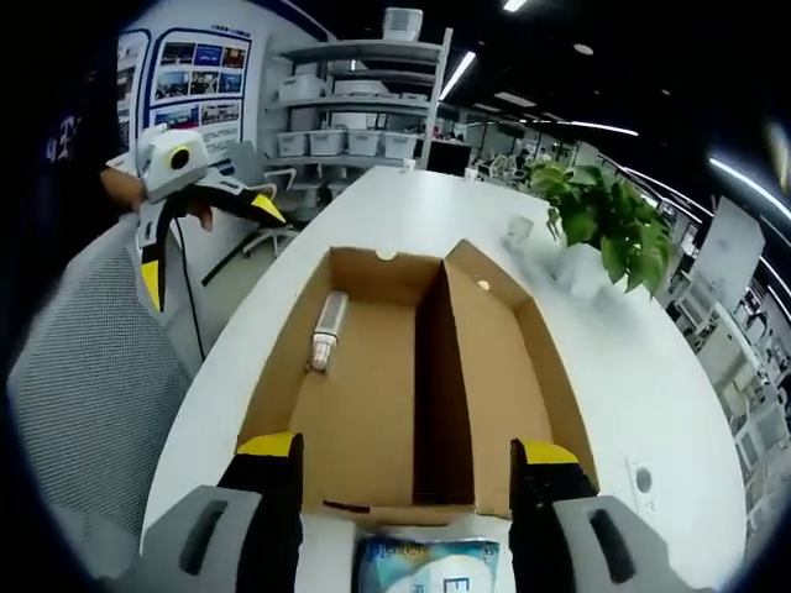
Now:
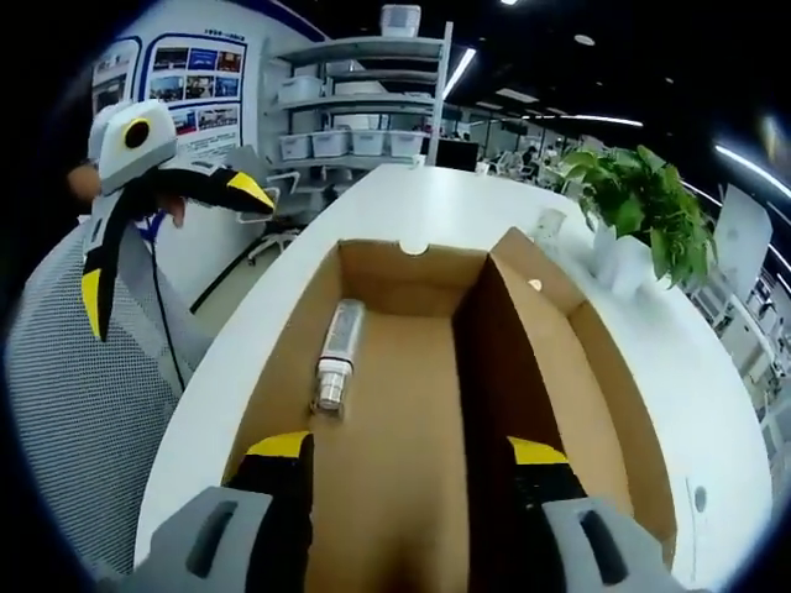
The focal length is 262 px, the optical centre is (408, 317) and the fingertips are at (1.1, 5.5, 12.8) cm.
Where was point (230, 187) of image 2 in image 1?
[253, 205]
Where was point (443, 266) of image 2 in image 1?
[408, 268]
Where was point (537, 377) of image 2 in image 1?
[458, 365]
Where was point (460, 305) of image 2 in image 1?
[422, 298]
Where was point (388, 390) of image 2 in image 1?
[362, 358]
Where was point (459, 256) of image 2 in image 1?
[420, 261]
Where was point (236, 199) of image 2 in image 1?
[255, 213]
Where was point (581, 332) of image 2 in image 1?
[523, 325]
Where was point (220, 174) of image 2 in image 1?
[245, 195]
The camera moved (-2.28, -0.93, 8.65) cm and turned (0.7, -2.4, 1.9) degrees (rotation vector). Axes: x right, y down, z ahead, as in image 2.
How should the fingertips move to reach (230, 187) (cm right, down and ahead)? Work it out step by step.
Same point in image 1: (253, 205)
Lens distortion: too large to triangulate
Estimated depth ≈ 15.0 cm
Right of the camera ≈ -13.8 cm
Down from the camera ≈ -10.2 cm
From the fingertips = (right, down, depth) − fingertips = (-13.8, -10.2, 15.0) − (1.1, 5.5, 12.8) = (-14.9, -15.7, 2.2) cm
If I closed now, would that point be between the fingertips? no
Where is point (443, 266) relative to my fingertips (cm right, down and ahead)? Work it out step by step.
Same point in image 1: (408, 268)
Lens distortion: small
Corrected for the turn = (408, 268) rotated by (-0.7, 2.4, -1.9) degrees = (417, 271)
Shift in x = 417 − 443 = -26 px
Pixels from centre = 417 − 408 = 9 px
Depth = (focal length × move right − pixels from centre × move ahead) ÷ shift = (262 × (-2.28) − 9 × 8.65) ÷ (-26) = (-597.36 − 77.85) ÷ (-26) = -675.21 ÷ (-26) = 26.0 cm
Right of the camera = (x − centre x) × depth ÷ focal length = (443 − 408) × 26.0 ÷ 262 = 3.5 cm
Down from the camera = (y − centre y) × depth ÷ focal length = (266 − 317) × 26.0 ÷ 262 = -5.1 cm
From the fingertips = (right, down, depth) − fingertips = (3.5, -5.1, 26.0) − (1.1, 5.5, 12.8) = (2.4, -10.6, 13.2) cm
If I closed now, would that point be between the fingertips? no
